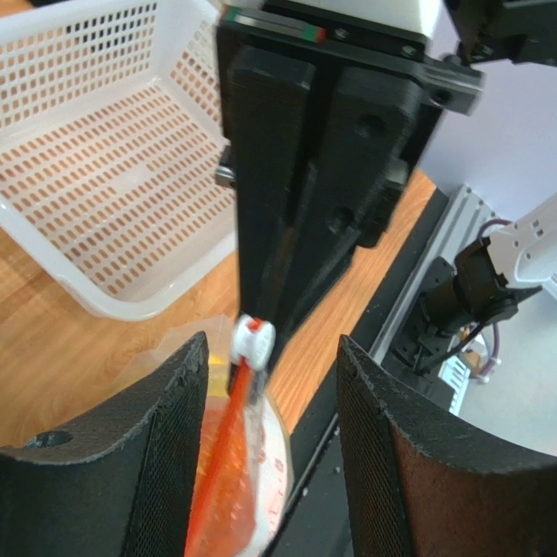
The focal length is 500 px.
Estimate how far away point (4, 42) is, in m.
0.41
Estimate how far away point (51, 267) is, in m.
0.34
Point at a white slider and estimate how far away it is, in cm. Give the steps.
Location: (254, 333)
Edge pixels: (246, 362), (259, 319)
Span in the image = sqrt((259 - 246)^2 + (362 - 319)^2) = 45 px
True span: about 1.6 cm
Depth = focal length * true span / span in the image = 500 * 1.6 / 45 = 17.8 cm
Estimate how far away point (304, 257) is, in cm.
16.5
